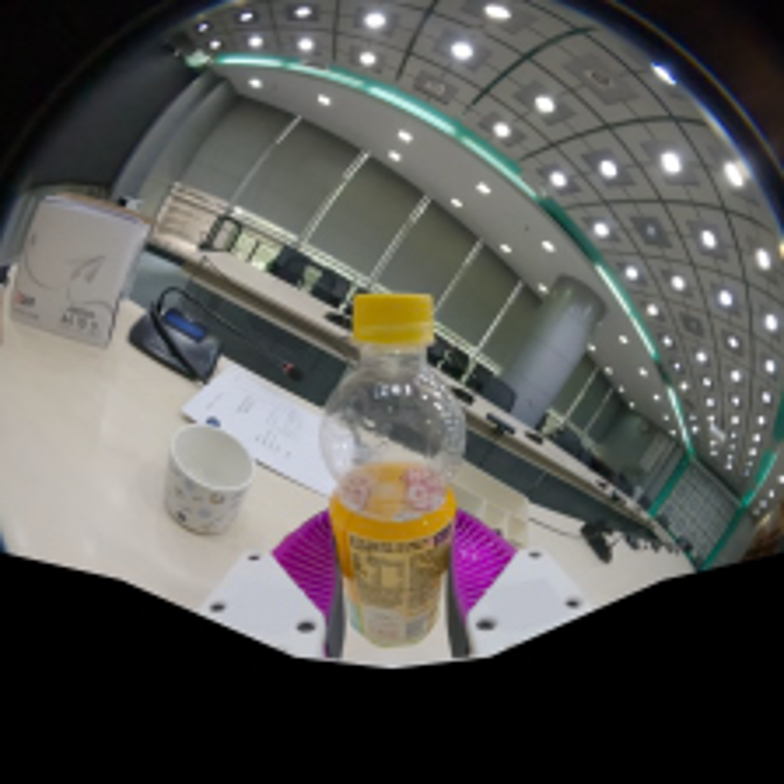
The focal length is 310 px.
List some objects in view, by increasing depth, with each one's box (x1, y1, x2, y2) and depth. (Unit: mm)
- white cup: [164, 424, 256, 532], 306 mm
- black conference microphone: [150, 287, 304, 382], 486 mm
- white paper sheet: [182, 368, 336, 497], 493 mm
- black office chair: [480, 374, 518, 413], 3484 mm
- black office chair: [550, 427, 592, 462], 3626 mm
- black office chair: [270, 248, 315, 287], 3867 mm
- black office chair: [312, 270, 350, 308], 4426 mm
- black office chair: [441, 346, 469, 382], 5754 mm

